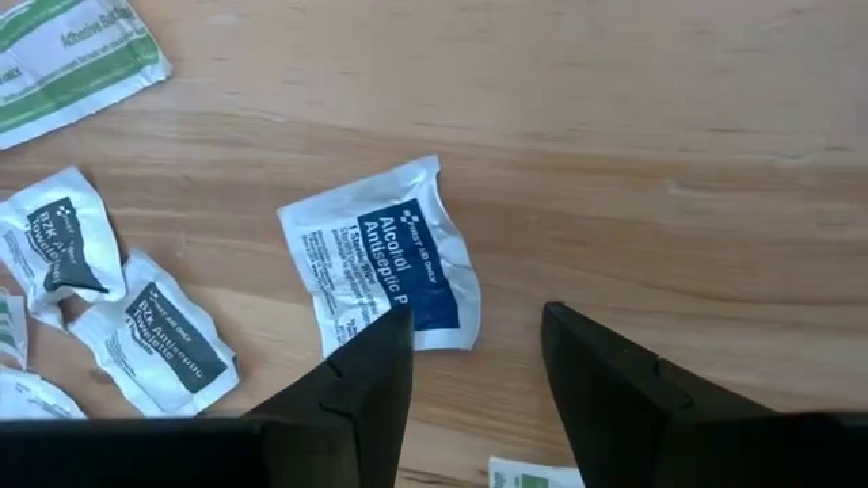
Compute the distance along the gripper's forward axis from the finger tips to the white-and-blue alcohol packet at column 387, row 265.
Something like 0.6 cm.
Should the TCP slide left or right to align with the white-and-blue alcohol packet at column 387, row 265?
The white-and-blue alcohol packet at column 387, row 265? left.
